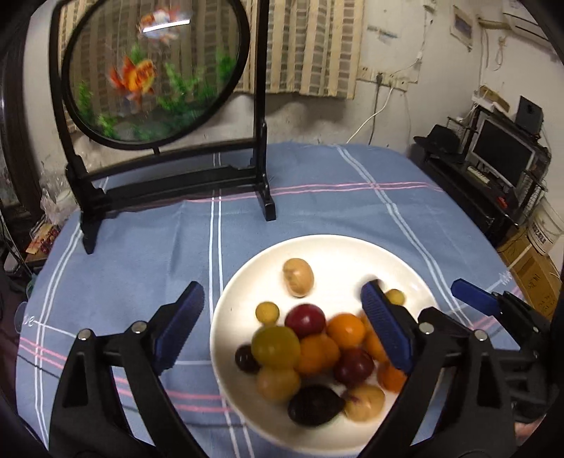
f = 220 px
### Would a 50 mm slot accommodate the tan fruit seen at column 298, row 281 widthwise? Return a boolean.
True

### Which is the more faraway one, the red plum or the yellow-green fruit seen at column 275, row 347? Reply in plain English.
The red plum is deeper.

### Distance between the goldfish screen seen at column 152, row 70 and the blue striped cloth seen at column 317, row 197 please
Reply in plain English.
~344 mm

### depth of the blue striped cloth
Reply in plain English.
380 mm from the camera.

